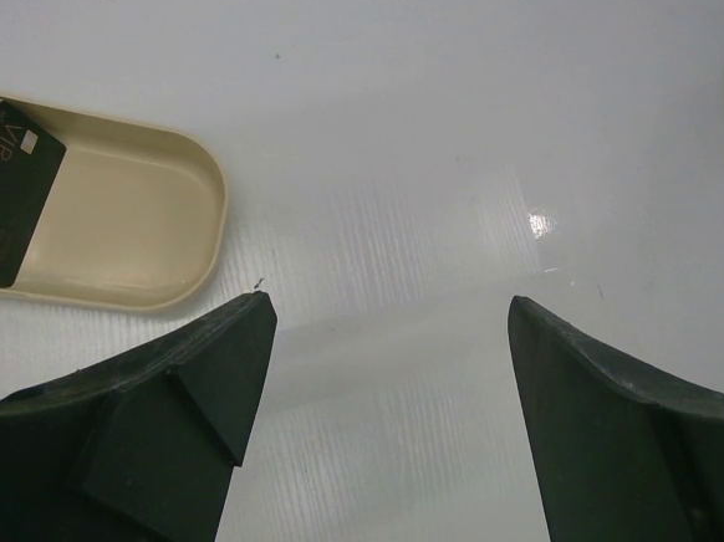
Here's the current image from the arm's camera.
A hand reaching in from which edge of the photo is less likely to knock the beige tray near column 131, row 224, right or left? Answer: Right.
Which half of the picture (left or right) would you mask so that the beige tray near column 131, row 224 disappears? Answer: Left.
